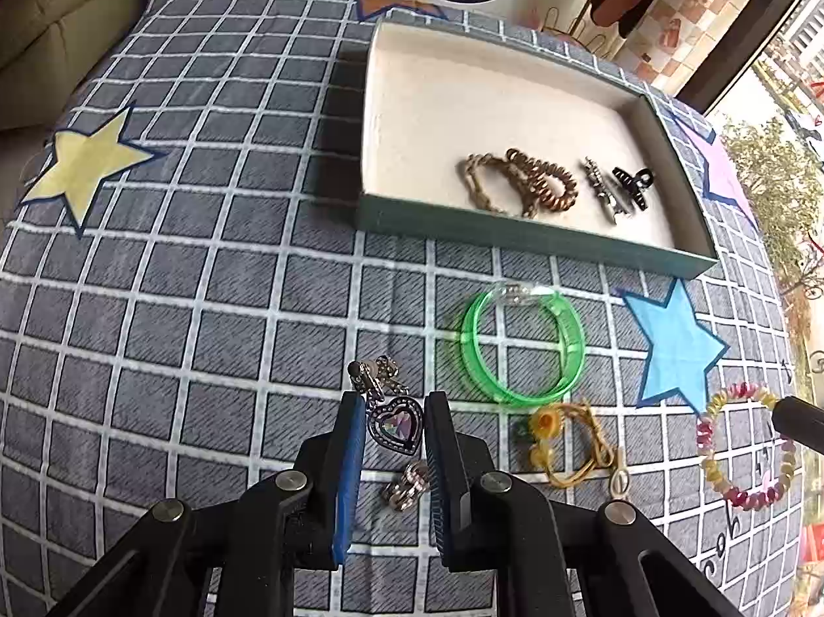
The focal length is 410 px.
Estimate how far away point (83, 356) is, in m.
0.180
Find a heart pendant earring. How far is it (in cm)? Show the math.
Location: (392, 412)
Edges: (375, 365), (407, 454)
Size in pixels = √((407 - 375)² + (454 - 365)²) = 95 px
True size ≈ 3.1 cm
Distance = focal length · true size / size in pixels = 410 · 3.1 / 95 = 13.4 cm
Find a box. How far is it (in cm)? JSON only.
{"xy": [448, 96], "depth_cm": 30.5}
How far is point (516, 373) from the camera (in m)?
0.224
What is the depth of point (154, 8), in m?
0.312
